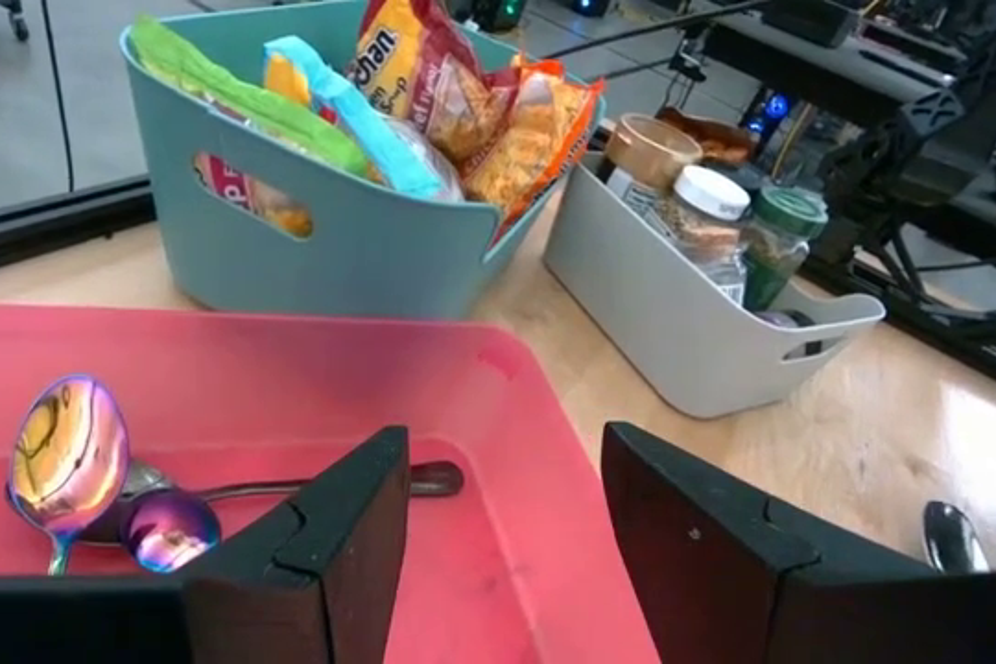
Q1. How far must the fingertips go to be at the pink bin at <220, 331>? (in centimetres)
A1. 14.9 cm

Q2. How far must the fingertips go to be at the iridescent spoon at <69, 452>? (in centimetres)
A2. 16.2 cm

